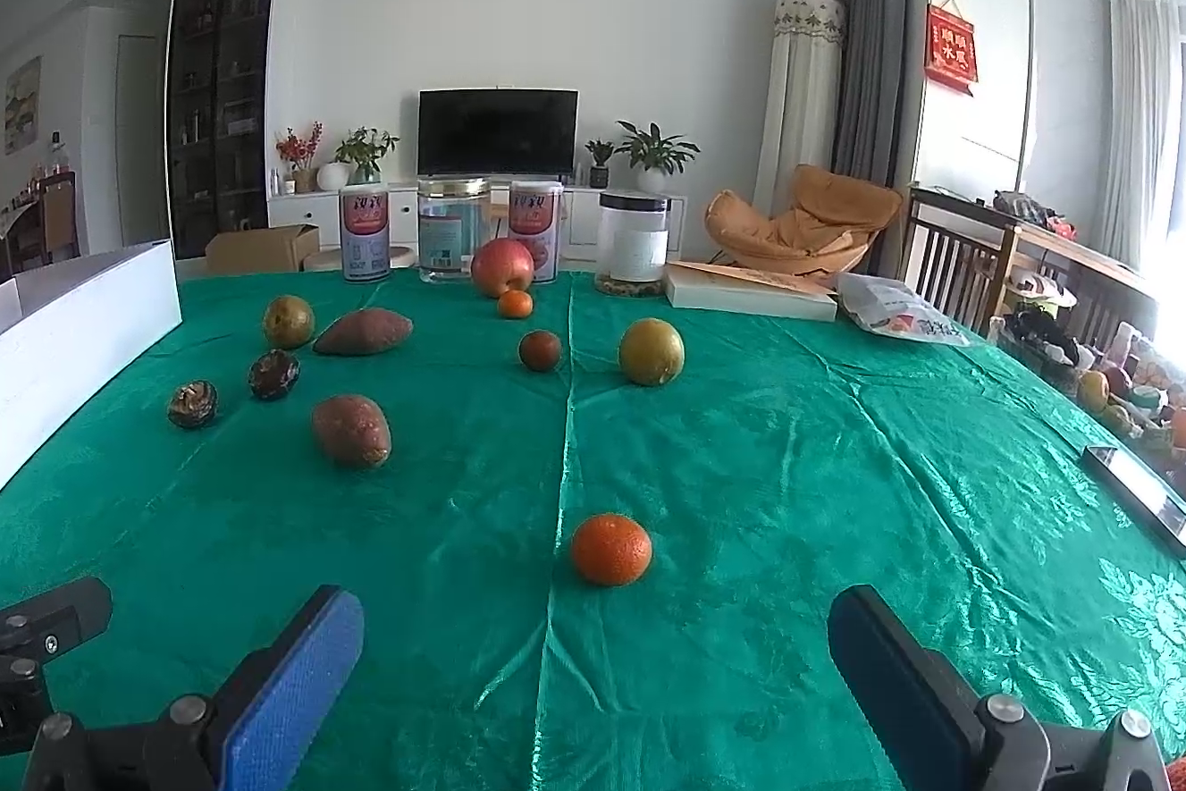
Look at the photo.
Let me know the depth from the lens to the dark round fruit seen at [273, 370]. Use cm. 34.7 cm
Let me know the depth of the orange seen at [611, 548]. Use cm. 22.4 cm
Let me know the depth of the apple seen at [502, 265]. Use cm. 54.3 cm
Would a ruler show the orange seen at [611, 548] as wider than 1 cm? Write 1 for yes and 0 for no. 1
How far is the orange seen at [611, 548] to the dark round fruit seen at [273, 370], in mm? 282 mm
